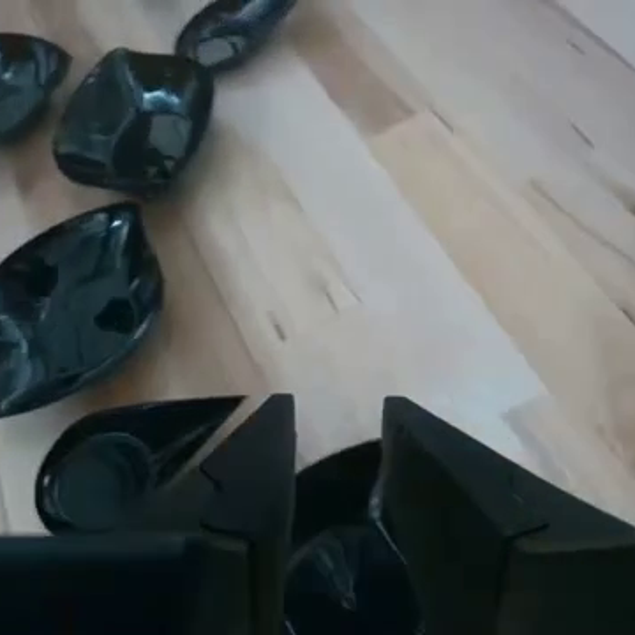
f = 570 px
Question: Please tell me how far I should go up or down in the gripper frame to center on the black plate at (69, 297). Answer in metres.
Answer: The TCP, moving up or down in the end effector's frame to center on the black plate at (69, 297), needs to go 0.024 metres down.

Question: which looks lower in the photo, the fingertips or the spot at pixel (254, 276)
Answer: In the photo, the fingertips appear lower than the spot at pixel (254, 276).

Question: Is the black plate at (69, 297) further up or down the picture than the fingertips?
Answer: The black plate at (69, 297) is further up in the picture.

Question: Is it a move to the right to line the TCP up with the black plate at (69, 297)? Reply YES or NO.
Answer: NO

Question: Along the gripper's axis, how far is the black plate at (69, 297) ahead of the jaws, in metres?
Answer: Depth-wise, along the approach, the black plate at (69, 297) lies in front of the fingers by 0.143 metres.

